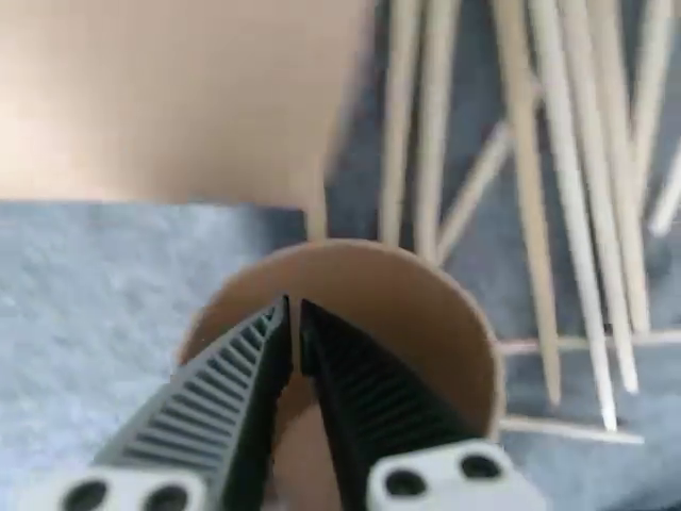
Along the viewing axis, pixel (368, 350) lies beyond pixel (233, 480) by 30 millimeters.
From the camera's viewpoint, the closer of pixel (384, 446) and pixel (366, 50) is pixel (384, 446).
Between pixel (669, 331) and pixel (633, 161), the one lying at greater depth is pixel (669, 331).
Looking through the camera, pixel (631, 439) is about 230 millimeters away.
